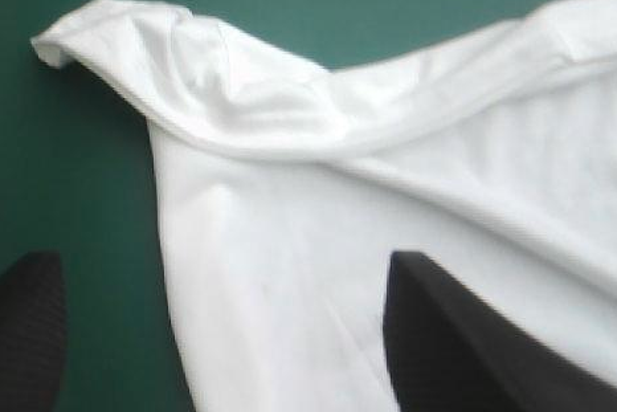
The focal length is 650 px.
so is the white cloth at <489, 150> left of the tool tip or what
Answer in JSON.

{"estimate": false}

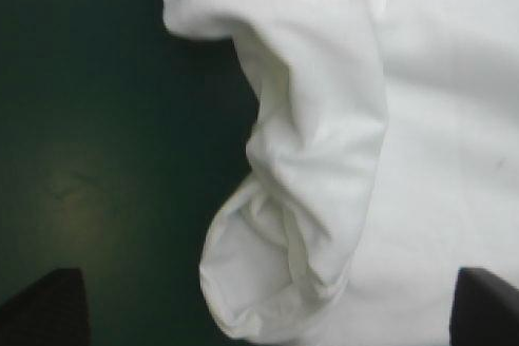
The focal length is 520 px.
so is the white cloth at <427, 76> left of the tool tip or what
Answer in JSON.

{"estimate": false}

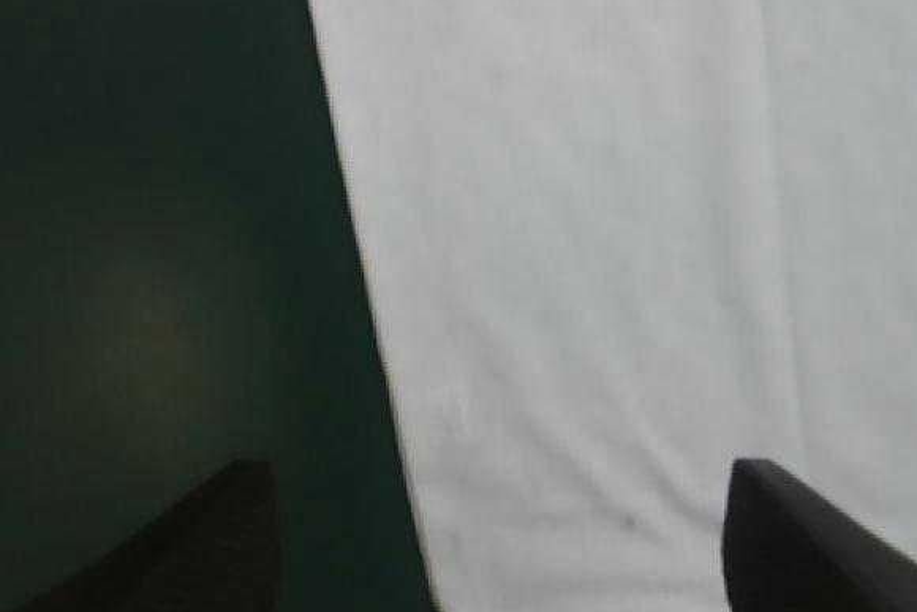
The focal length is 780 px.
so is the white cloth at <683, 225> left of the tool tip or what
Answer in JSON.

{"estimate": false}

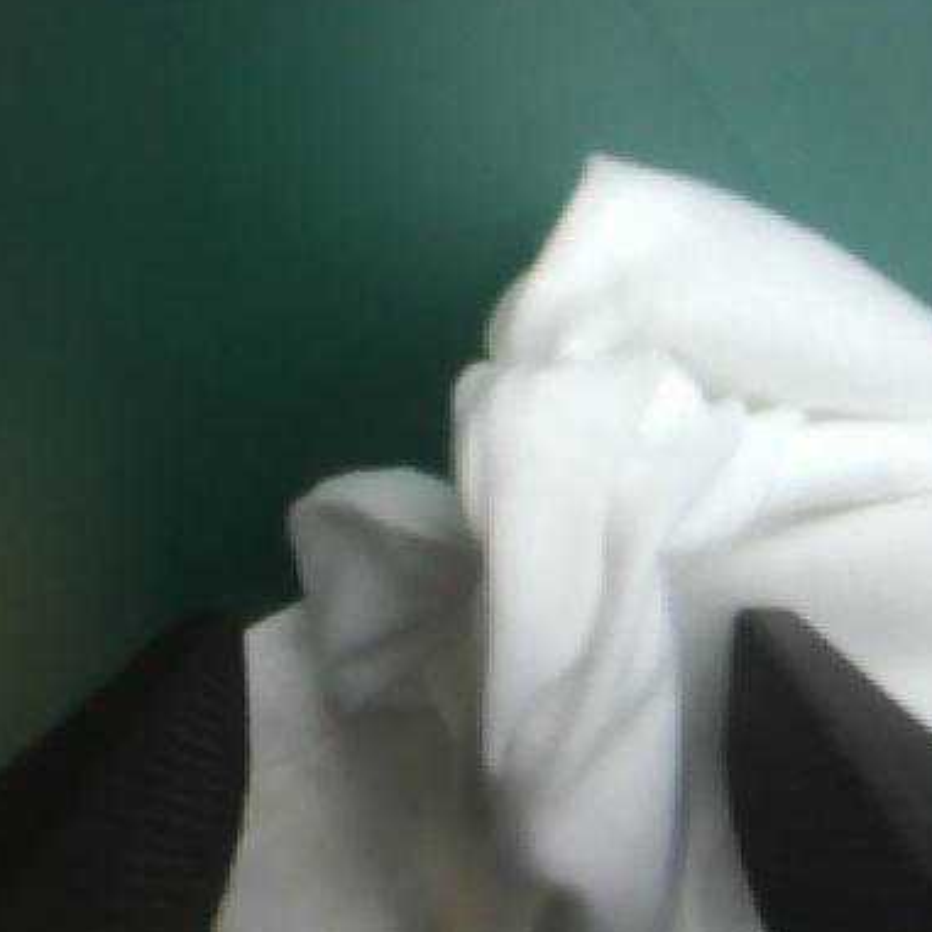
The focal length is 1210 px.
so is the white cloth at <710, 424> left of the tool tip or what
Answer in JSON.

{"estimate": false}

